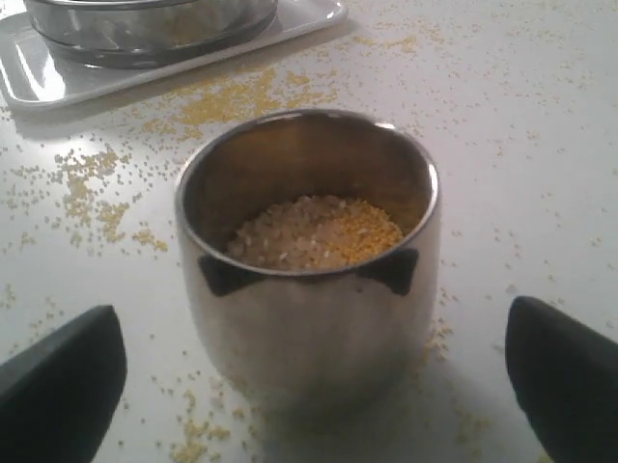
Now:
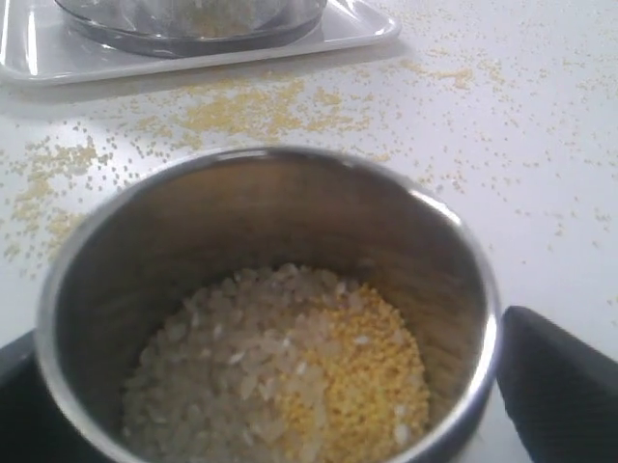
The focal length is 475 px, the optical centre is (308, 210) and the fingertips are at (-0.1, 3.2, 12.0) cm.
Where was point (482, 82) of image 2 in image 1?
[425, 44]
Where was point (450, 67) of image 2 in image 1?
[396, 35]
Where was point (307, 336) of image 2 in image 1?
[326, 236]
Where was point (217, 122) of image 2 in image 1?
[210, 115]
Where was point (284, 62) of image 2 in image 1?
[253, 55]
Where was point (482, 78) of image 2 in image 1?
[424, 41]
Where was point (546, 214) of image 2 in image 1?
[488, 141]
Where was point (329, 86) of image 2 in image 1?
[297, 69]
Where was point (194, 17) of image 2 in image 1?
[169, 29]
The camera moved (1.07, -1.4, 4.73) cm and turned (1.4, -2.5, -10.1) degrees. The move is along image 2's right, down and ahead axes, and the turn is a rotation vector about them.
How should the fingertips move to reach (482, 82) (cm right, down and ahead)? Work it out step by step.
In image 1: (425, 44)
Lens distortion: small
With the camera's turn undone = (425, 44) rotated by (-1.4, 2.5, 10.1) degrees = (473, 80)
Shift in x = 473 - 482 = -9 px, too small to triangulate
Depth by eye: about 31.0 cm
Right of the camera = (x - centre x) * depth / focal length = (482 - 308) * 31.0 / 475 = 11.4 cm
Down from the camera = (y - centre y) * depth / focal length = (82 - 210) * 31.0 / 475 = -8.4 cm
From the fingertips = (right, down, depth) - fingertips = (11.4, -8.4, 31.0) - (-0.1, 3.2, 12.0) = (11.5, -11.6, 19.0) cm
Would the fingertips close on that exact spot? no
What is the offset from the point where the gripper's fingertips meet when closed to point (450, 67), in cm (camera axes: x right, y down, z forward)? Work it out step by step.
In image 1: (396, 35)
Lens distortion: small
With the camera's turn undone = (396, 35) rotated by (-1.4, 2.5, 10.1) degrees = (445, 66)
Shift in x = 445 - 450 = -5 px, too small to triangulate
Depth by eye: about 32.5 cm
Right of the camera = (x - centre x) * depth / focal length = (450 - 308) * 32.5 / 475 = 9.7 cm
Down from the camera = (y - centre y) * depth / focal length = (67 - 210) * 32.5 / 475 = -9.8 cm
From the fingertips = (right, down, depth) - fingertips = (9.7, -9.8, 32.5) - (-0.1, 3.2, 12.0) = (9.8, -13.0, 20.5) cm
Would the fingertips close on that exact spot? no
